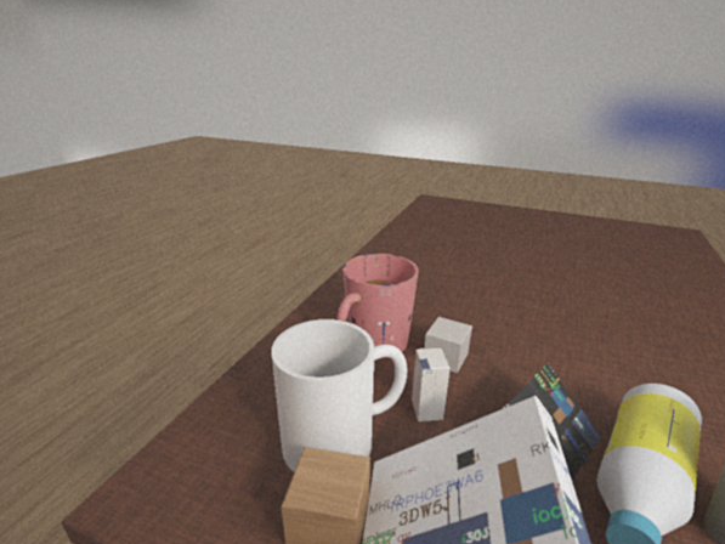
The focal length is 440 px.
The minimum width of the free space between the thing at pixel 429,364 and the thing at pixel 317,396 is 0.6 inches.
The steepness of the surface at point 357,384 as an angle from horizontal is 90 deg.
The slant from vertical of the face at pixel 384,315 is 4 deg.
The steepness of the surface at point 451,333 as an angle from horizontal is 1 deg.
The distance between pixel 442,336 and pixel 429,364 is 3.4 inches.
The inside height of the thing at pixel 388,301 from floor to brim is 3.7 inches.
